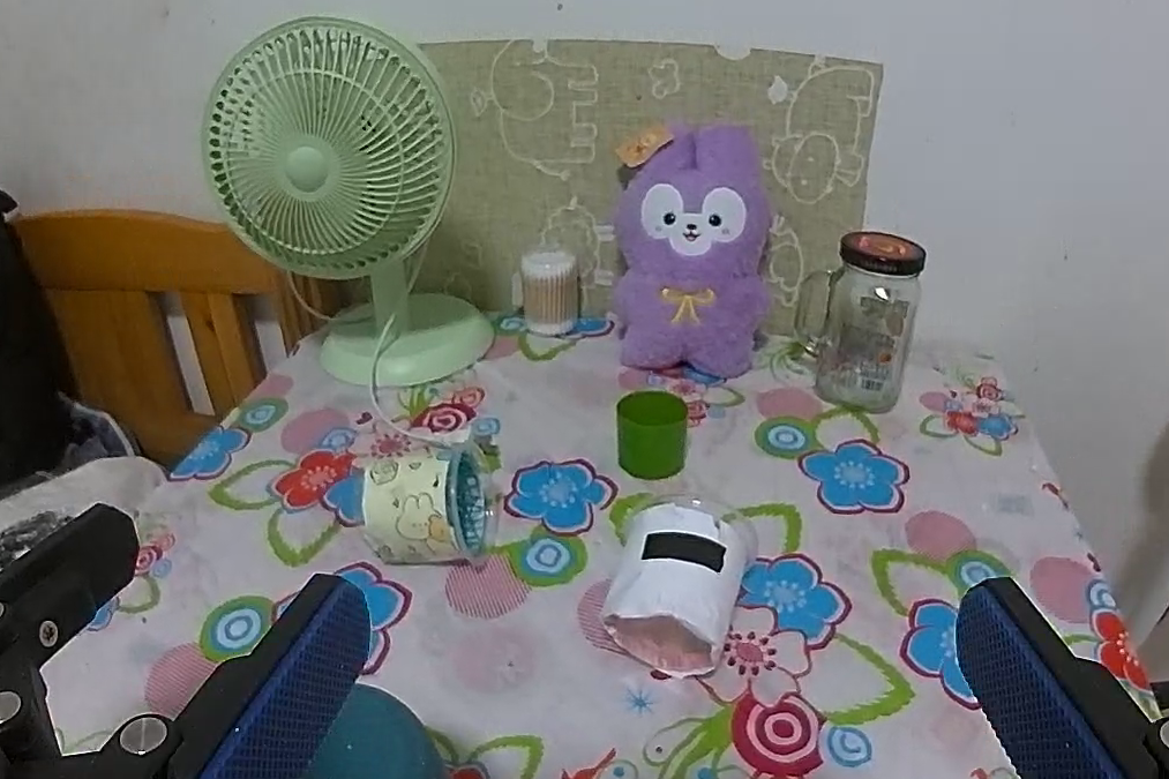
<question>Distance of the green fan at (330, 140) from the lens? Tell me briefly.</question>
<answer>I'd say 459 mm.</answer>
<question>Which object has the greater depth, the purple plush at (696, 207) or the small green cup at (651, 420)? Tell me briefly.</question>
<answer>The purple plush sits farther back.</answer>
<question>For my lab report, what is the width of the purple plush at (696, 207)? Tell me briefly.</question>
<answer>Something like 128 mm.</answer>
